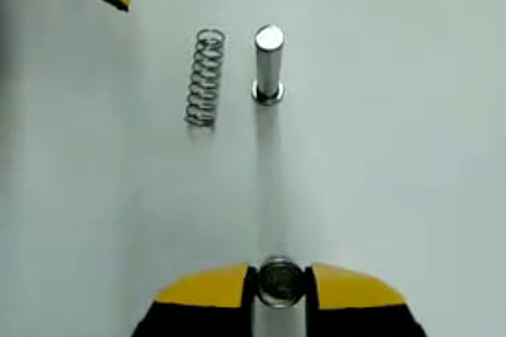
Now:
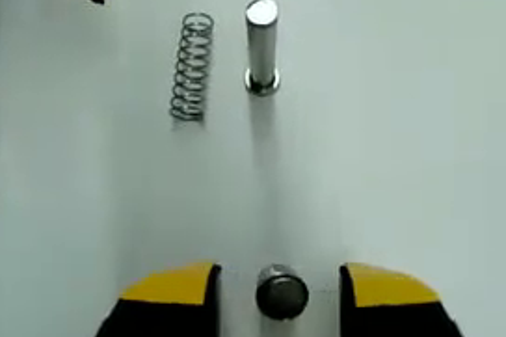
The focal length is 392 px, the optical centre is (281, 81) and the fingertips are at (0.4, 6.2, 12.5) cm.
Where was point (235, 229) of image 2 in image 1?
[242, 231]
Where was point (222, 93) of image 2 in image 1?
[231, 102]
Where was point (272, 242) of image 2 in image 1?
[275, 245]
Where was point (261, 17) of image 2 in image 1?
[268, 43]
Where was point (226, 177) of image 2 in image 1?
[233, 181]
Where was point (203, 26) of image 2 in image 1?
[215, 41]
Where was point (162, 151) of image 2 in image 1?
[178, 156]
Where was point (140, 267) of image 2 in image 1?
[161, 267]
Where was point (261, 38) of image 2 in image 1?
[267, 58]
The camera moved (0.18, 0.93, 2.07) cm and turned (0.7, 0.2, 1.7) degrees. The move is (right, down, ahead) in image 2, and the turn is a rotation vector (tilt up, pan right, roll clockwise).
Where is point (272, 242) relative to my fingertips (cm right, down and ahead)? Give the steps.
In image 1: (275, 245)
Lens distortion: too large to triangulate
Depth by eye ≈ 15.7 cm
Right of the camera ≈ -0.4 cm
Down from the camera ≈ 6.9 cm
From the fingertips = (right, down, depth) - fingertips = (-0.4, 6.9, 15.7) - (0.4, 6.2, 12.5) = (-0.8, 0.7, 3.2) cm
Between the fingers? no
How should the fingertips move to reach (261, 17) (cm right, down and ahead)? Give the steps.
In image 1: (268, 43)
Lens distortion: small
Without the rotation = (268, 43) rotated by (-0.7, -0.2, -1.7) degrees = (266, 48)
Shift in y = 48 - 17 = 31 px
Pixels from centre = 48 - 81 = -33 px
Depth = (focal length · move down - pixels from centre · move ahead) / shift = (392 · 0.93 - (-33) · 2.07) / 31 = (364.56 - (-68.31)) / 31 = 432.87 / 31 = 14.0 cm
Right of the camera = (x - centre x) · depth / focal length = (261 - 281) · 14.0 / 392 = -0.7 cm
Down from the camera = (y - centre y) · depth / focal length = (17 - 81) · 14.0 / 392 = -2.3 cm
From the fingertips = (right, down, depth) - fingertips = (-0.7, -2.3, 14.0) - (0.4, 6.2, 12.5) = (-1.1, -8.5, 1.5) cm
Between the fingers? no
